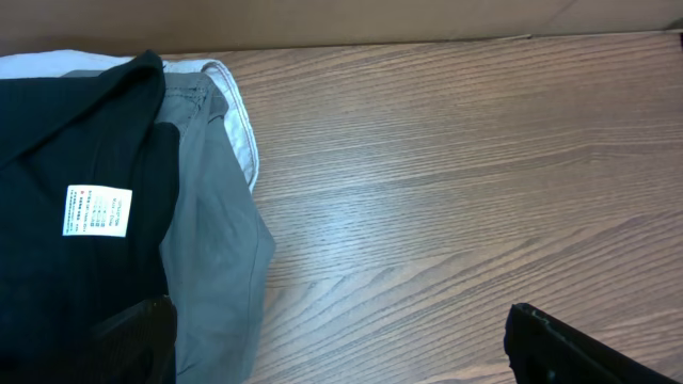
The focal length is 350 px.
Q: The fabric @ (48, 64) - right of the hand or not? True or false?
A: false
Q: From the tips of the fingers, how far forward along the approach axis is the black cloth @ (81, 137) (mm)?
A: 121mm more.
Q: how much do we shift the wrist sideways to center the fingers on the black cloth @ (81, 137)
Answer in mm.
A: I'd say 150mm to the left.
